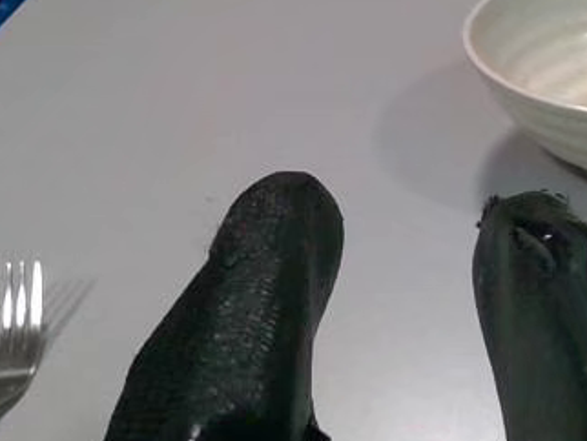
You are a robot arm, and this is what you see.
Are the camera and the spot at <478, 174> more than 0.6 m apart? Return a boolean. False
